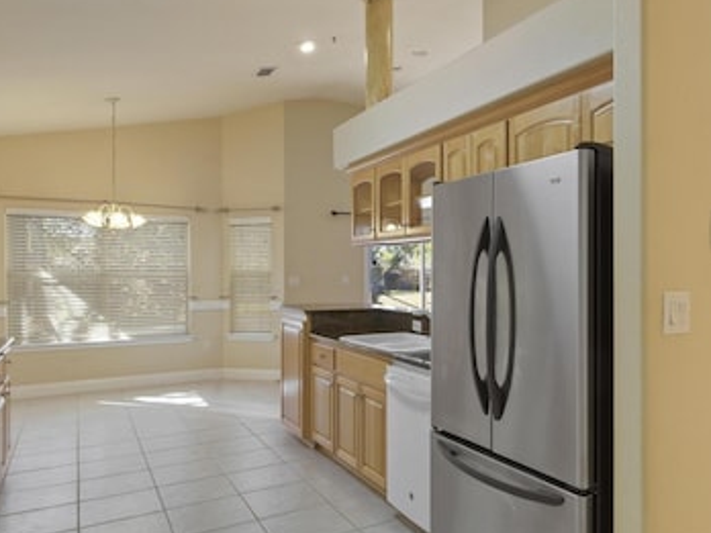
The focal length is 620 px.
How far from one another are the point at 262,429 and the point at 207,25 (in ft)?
10.4

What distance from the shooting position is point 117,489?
13.4 ft

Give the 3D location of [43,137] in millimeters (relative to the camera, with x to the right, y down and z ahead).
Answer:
(-3154, -1337, 6963)

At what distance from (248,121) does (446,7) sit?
3720mm

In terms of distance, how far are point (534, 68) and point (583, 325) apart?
1.17 m

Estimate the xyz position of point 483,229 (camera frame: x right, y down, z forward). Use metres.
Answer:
(0.49, -0.14, 2.29)

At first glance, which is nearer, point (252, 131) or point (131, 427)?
point (131, 427)

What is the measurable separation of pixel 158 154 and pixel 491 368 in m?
6.11

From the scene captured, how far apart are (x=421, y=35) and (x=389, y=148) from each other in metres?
1.53

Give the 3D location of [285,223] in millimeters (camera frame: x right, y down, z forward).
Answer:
(-754, -490, 7224)

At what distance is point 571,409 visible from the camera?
1861 millimetres

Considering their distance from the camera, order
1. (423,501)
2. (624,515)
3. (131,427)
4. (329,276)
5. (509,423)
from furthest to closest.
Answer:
(329,276), (131,427), (423,501), (509,423), (624,515)

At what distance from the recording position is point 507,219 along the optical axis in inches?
85.0

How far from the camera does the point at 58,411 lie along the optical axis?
6299 mm

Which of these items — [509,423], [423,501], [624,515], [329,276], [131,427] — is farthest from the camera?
[329,276]

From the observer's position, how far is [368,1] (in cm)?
411

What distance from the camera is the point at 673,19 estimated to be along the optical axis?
5.58 ft

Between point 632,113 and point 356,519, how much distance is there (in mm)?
2598

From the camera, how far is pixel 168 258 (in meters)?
7.61

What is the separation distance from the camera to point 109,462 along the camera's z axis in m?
4.62

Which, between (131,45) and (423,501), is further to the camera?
(131,45)

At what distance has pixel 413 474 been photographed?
306cm
